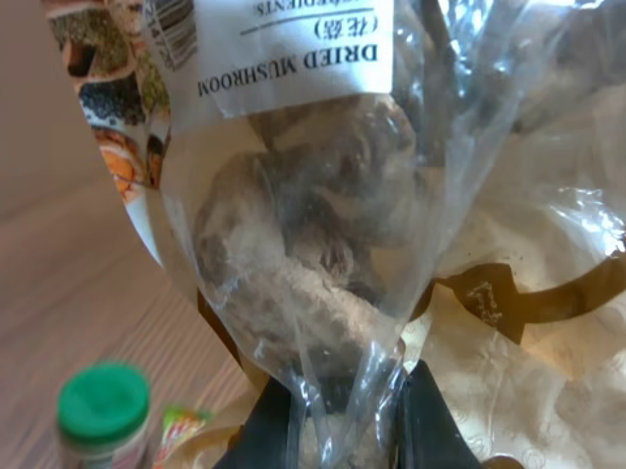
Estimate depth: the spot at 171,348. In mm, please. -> 503 mm.
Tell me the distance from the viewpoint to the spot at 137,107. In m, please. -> 0.078 m.
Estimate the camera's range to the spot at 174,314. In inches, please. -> 21.6 in.
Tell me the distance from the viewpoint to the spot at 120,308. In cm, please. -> 53.6 cm.
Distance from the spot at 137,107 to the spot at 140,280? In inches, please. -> 21.6 in.
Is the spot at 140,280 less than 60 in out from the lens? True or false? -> True.
